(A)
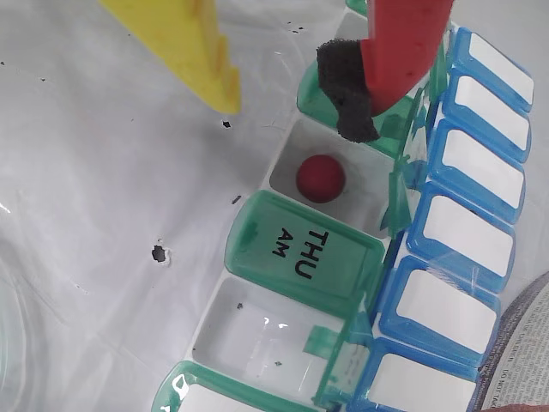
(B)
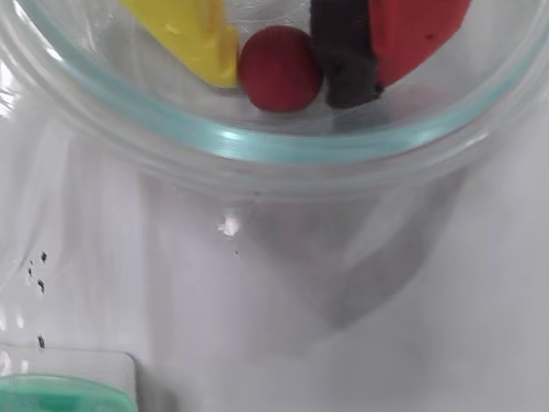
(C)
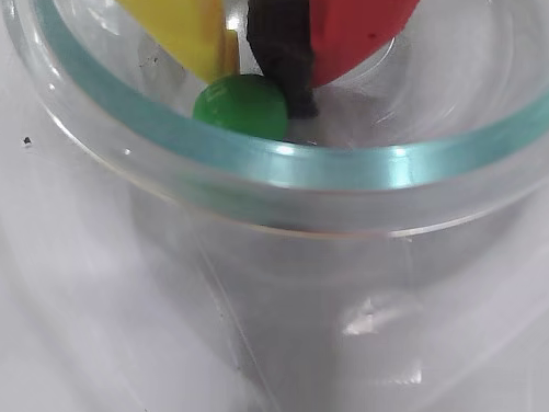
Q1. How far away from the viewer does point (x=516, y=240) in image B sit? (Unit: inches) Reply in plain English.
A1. The depth of point (x=516, y=240) in image B is 4.3 inches.

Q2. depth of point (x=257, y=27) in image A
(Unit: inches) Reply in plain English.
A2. Point (x=257, y=27) in image A lies at roughly 6.9 inches from the camera.

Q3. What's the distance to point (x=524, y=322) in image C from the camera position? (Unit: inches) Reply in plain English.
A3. The camera is separated from point (x=524, y=322) in image C by 4.3 inches.

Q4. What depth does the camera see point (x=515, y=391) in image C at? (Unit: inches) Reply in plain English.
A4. Seen from the camera, point (x=515, y=391) in image C lies at a depth of 4.2 inches.

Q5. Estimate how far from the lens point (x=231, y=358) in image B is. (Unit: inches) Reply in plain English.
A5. The picture puts point (x=231, y=358) in image B at a depth of 4.6 inches.

